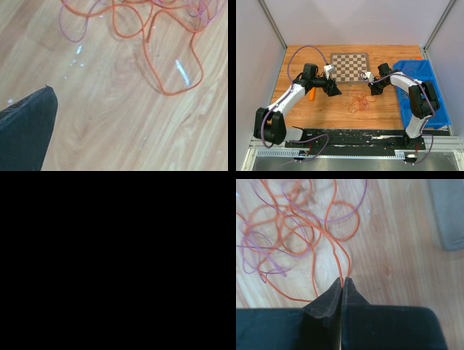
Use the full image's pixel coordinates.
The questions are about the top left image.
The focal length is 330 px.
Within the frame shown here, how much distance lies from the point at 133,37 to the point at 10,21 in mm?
109

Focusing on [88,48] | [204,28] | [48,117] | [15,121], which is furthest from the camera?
[204,28]

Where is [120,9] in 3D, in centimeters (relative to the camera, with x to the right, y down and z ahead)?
(0.7, -7.2, 31.3)

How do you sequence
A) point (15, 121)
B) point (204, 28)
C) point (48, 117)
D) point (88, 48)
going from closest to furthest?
point (15, 121) < point (48, 117) < point (88, 48) < point (204, 28)

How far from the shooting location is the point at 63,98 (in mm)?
290

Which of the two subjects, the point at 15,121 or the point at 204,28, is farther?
the point at 204,28

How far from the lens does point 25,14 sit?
0.285 metres

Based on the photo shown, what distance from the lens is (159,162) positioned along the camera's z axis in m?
0.314

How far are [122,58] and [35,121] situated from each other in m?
0.190

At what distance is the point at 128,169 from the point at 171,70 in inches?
3.98

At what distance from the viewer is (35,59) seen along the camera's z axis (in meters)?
0.285

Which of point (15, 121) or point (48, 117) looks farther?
point (48, 117)

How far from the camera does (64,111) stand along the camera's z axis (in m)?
0.290

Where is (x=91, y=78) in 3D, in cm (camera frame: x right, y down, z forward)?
(-1.9, -0.7, 29.9)

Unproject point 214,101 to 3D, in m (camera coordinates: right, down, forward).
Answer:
(0.104, 0.016, 0.338)

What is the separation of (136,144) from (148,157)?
17 millimetres

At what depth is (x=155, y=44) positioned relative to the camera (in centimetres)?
32.2

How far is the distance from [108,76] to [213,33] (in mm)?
127

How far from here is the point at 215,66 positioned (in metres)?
0.343

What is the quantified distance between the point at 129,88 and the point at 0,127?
21.4 centimetres

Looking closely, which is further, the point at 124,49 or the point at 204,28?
the point at 204,28

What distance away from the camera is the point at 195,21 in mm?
340

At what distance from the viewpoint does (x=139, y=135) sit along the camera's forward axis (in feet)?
1.015
